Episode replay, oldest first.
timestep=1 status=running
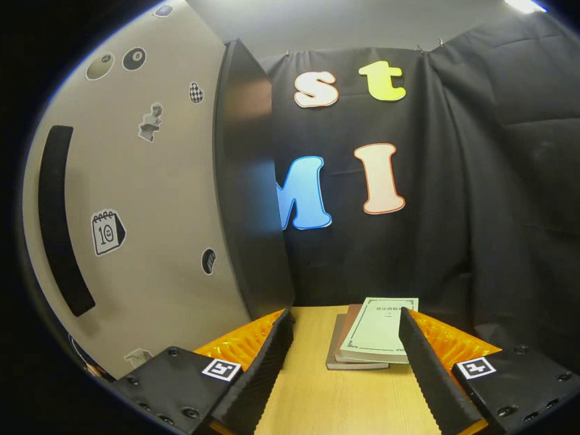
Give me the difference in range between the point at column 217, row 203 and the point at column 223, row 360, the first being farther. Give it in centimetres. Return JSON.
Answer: {"value_cm": 28.6}
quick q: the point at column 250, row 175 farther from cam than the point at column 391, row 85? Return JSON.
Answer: {"value": false}
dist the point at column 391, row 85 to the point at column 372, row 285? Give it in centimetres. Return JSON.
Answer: {"value_cm": 104.6}
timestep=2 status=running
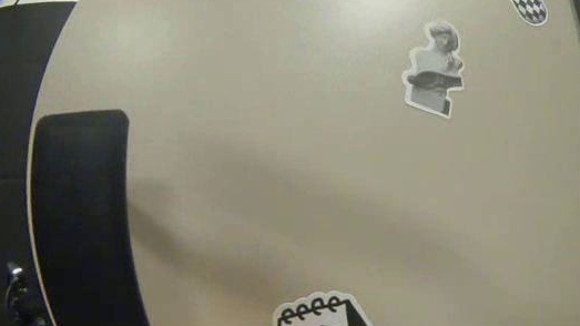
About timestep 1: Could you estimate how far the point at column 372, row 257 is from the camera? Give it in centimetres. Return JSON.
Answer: {"value_cm": 82.5}
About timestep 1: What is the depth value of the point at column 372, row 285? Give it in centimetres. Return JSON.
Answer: {"value_cm": 83.2}
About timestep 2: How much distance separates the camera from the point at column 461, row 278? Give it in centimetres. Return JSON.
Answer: {"value_cm": 14.6}
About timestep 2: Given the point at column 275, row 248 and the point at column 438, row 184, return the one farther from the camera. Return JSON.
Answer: {"value": "point at column 438, row 184"}
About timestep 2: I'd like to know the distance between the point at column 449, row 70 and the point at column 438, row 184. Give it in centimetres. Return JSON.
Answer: {"value_cm": 6.9}
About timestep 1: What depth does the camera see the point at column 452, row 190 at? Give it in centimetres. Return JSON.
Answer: {"value_cm": 66.6}
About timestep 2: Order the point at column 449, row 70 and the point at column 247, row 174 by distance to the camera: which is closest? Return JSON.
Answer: {"value": "point at column 247, row 174"}
